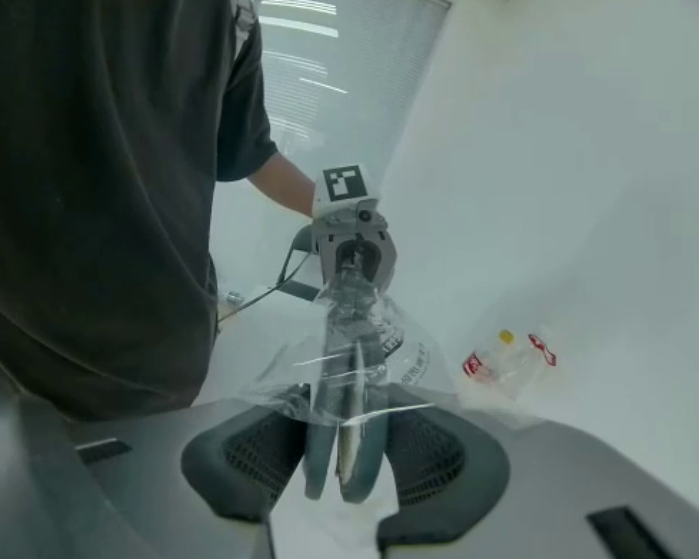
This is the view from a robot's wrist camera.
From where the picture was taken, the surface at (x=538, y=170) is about 40.5cm away.
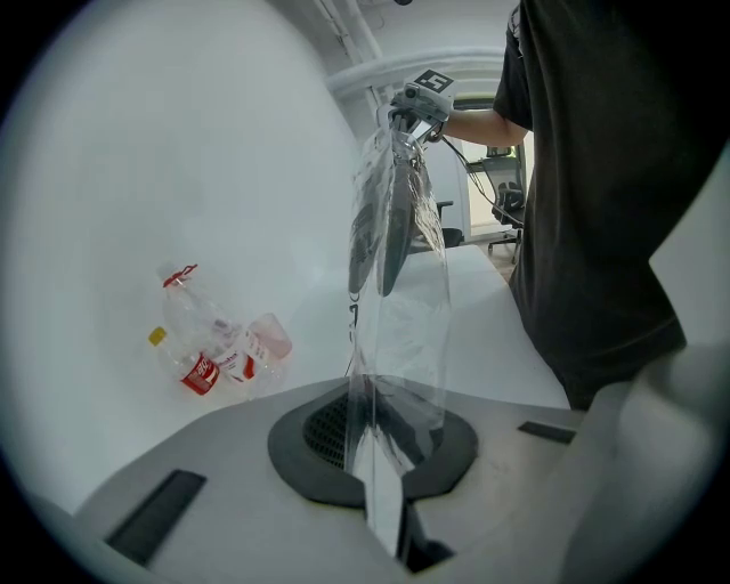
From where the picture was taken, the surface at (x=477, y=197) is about 185.9cm away.
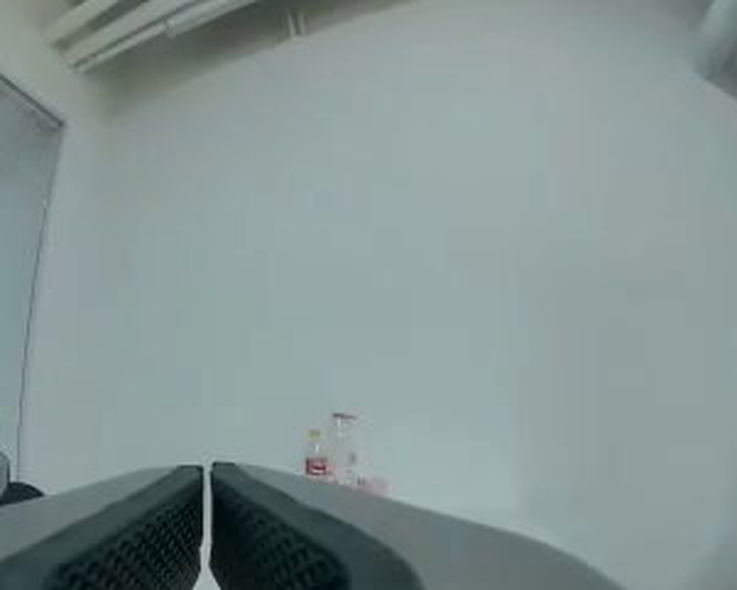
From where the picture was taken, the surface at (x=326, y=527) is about 7.1cm away.
